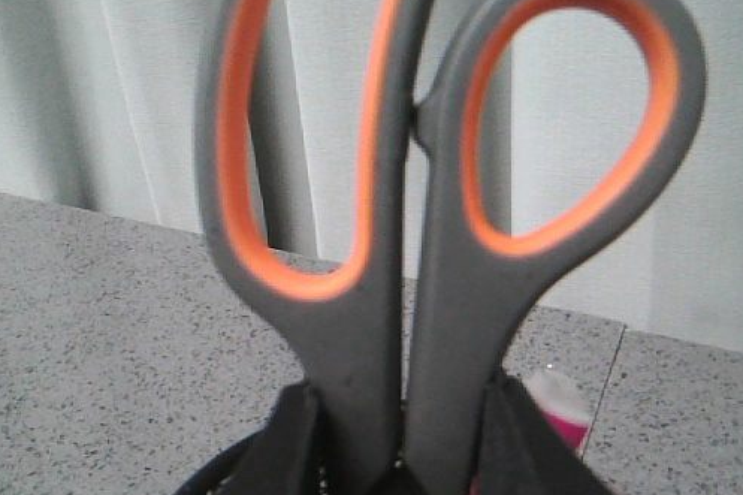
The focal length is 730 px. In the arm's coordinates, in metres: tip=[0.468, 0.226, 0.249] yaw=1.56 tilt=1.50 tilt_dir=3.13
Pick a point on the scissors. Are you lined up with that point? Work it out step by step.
Scissors: at (399, 464)
Where the gripper would land if it went straight down: (407, 439)
Gap right in the picture ≈ -0.001 m
Gap up in the picture ≈ -0.010 m
Picture right, in the arm's axes = (cos(yaw), sin(yaw)) = (cos(1.56), sin(1.56)) = (0.011, 1.000)
Picture up, in the arm's axes = (-sin(yaw), cos(yaw)) = (-1.000, 0.011)
Move = gap right * picture right + gap up * picture up = -0.001 * (0.011, 1.000) + (-0.010) * (-1.000, 0.011) = (0.010, -0.001) m
Target = tip + move = (0.468, 0.226) + (0.010, -0.001) = (0.478, 0.225) m
Length of the move = sqrt(0.010^2 + (-0.001)^2) = 0.010 m
Lined up (within 0.02 m)? 0.010 < 0.02, so yes
